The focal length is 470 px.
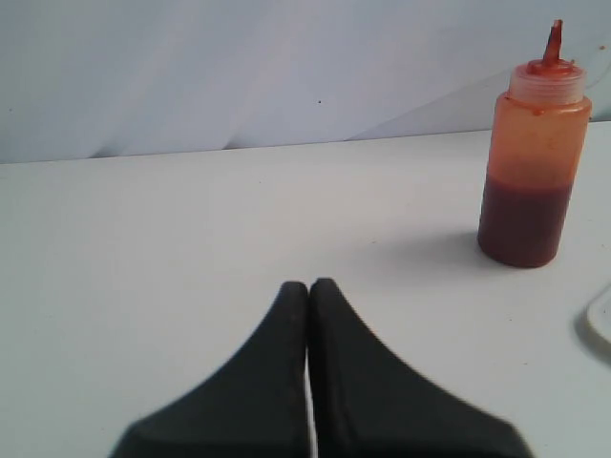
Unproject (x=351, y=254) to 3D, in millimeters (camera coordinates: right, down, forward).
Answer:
(46, 45, 456)

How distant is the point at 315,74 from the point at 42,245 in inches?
15.98

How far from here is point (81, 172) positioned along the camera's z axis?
67.9 cm

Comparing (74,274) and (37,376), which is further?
(74,274)

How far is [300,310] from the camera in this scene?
0.11m

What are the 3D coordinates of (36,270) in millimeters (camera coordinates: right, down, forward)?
(-267, 63, 475)

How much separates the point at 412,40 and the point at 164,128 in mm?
376

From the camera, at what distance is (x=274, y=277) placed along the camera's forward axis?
0.43 metres

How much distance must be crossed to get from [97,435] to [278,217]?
281 mm

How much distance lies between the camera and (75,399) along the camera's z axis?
334 mm

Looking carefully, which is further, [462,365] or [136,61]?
[136,61]

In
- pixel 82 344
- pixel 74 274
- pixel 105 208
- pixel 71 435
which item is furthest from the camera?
pixel 105 208

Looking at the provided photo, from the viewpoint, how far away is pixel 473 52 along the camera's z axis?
657mm

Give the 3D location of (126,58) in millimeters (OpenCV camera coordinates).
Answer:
(-242, -203, 644)

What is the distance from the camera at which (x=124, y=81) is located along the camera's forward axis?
26.04 inches

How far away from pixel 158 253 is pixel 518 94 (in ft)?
1.18

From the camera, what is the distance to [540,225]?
0.39 m

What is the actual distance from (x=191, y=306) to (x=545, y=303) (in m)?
0.29

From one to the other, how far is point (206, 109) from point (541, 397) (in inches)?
21.67

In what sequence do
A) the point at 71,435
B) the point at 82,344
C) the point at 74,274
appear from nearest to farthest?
the point at 71,435
the point at 82,344
the point at 74,274

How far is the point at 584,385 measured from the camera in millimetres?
312

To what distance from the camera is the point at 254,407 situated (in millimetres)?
66

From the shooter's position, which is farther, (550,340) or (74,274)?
(74,274)
